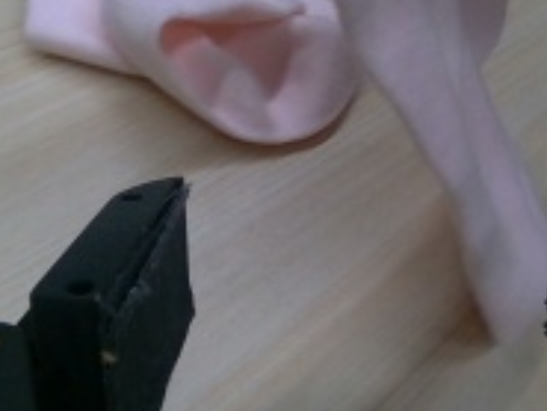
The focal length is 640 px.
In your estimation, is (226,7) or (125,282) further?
(226,7)

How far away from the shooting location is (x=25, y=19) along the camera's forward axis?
200 millimetres

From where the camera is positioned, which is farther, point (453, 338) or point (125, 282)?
point (453, 338)

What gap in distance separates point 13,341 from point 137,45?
0.108 metres

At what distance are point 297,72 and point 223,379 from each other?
0.092 meters

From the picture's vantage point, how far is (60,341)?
7.2 cm

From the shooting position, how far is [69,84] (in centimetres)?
18.7

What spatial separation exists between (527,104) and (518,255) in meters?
0.086

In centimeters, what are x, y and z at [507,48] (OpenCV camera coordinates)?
(8.8, -5.9, 23.4)

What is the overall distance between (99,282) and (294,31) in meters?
0.128

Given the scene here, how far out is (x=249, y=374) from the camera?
143mm

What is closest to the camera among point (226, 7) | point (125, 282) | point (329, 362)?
point (125, 282)

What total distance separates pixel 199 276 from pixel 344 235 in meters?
0.040

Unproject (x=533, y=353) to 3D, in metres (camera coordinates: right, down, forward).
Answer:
(0.065, 0.037, 0.157)

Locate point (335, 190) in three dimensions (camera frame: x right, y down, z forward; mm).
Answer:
(18, -4, 178)

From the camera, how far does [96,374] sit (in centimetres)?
7.2

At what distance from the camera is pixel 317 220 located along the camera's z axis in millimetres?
171

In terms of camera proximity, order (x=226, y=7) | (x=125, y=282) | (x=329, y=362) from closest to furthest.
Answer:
(x=125, y=282), (x=329, y=362), (x=226, y=7)

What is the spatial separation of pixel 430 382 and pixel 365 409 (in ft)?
0.058

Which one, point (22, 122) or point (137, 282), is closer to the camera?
point (137, 282)

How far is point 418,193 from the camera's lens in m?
0.183

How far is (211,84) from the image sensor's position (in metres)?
0.175

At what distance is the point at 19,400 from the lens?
0.064 metres
